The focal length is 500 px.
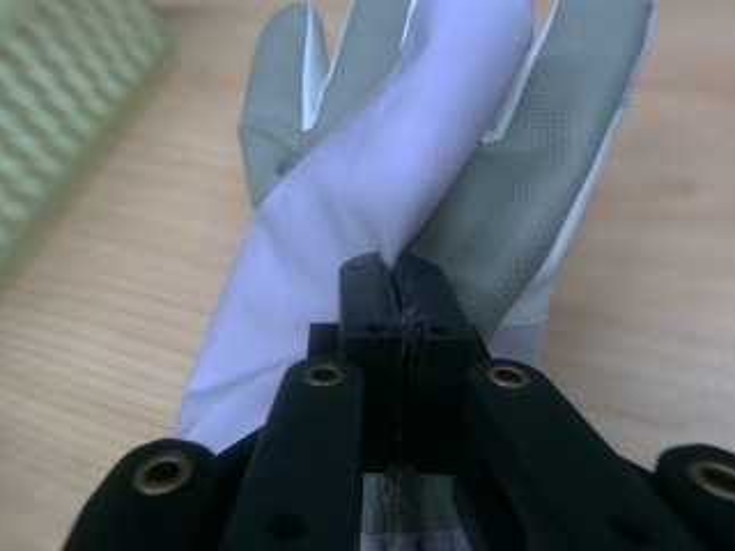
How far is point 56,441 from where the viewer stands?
0.19 m

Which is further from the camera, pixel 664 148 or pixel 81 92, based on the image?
pixel 81 92

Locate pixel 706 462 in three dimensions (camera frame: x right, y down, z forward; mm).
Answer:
(37, 21, 57)

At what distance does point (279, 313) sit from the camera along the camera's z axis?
0.363 feet

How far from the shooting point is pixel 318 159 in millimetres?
118

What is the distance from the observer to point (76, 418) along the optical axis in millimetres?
192

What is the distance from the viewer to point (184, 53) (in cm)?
31.4

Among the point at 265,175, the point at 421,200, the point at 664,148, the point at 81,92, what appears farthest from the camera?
the point at 81,92

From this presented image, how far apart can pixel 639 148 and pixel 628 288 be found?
6.8 centimetres

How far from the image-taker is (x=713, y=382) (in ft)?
0.53

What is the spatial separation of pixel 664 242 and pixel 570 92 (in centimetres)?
10.1

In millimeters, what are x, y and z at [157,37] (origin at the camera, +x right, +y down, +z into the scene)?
(-127, -144, 293)

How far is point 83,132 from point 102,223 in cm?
5.6

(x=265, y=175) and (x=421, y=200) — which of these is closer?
(x=421, y=200)

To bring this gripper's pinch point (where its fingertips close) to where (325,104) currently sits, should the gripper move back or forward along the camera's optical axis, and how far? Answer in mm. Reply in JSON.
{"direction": "forward", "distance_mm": 35}

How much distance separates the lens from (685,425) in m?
0.16

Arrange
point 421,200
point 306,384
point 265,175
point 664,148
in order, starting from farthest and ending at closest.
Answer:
point 664,148
point 265,175
point 421,200
point 306,384

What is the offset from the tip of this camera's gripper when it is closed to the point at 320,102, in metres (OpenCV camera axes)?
(-0.016, -0.059, 0.039)

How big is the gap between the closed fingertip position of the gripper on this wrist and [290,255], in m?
0.02

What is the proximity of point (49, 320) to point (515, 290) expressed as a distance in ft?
0.70

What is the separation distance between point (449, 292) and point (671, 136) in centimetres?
17.6

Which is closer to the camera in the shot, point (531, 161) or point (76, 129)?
point (531, 161)

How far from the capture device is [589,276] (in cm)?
18.6

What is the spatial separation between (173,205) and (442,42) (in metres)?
0.18

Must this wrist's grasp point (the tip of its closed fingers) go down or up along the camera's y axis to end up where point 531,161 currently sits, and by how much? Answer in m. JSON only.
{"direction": "up", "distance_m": 0.031}

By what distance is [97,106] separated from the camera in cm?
26.4

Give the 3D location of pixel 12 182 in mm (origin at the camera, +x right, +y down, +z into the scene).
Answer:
(-171, -45, 228)
